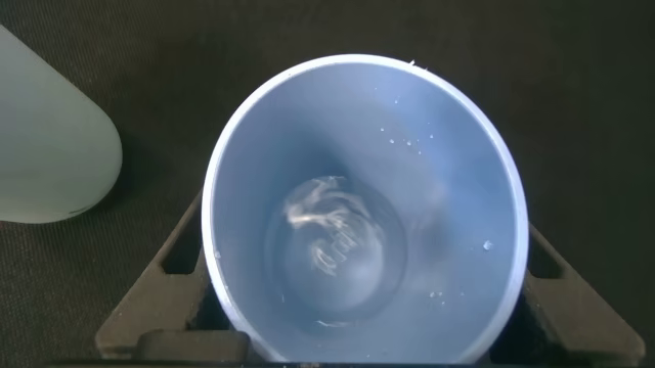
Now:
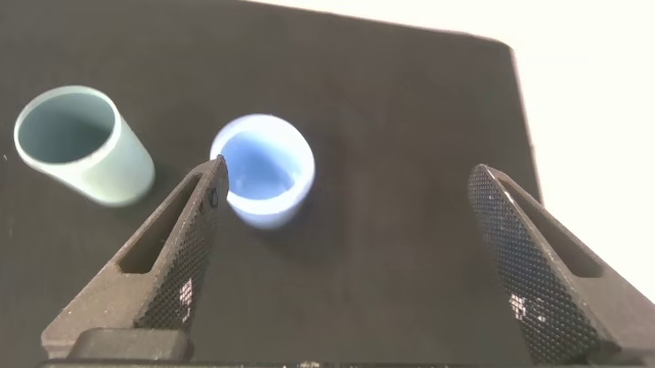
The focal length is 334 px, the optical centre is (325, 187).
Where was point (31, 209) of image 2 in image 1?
out of view
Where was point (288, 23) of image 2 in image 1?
out of view
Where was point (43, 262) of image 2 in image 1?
out of view
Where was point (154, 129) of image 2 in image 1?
[140, 78]
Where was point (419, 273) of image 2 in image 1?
out of view
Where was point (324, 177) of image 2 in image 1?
hidden
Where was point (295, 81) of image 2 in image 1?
[415, 27]
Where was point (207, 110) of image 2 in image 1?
[244, 58]
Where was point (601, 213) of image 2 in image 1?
out of view
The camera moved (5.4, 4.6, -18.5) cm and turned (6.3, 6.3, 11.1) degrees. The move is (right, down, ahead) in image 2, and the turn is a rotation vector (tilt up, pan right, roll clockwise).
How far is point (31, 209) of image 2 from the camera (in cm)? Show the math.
Match in image 1: out of view, so can't triangulate
Estimated depth ≈ 32.1 cm
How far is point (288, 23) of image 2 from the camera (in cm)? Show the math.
Match in image 1: out of view, so can't triangulate
Estimated depth ≈ 45.4 cm
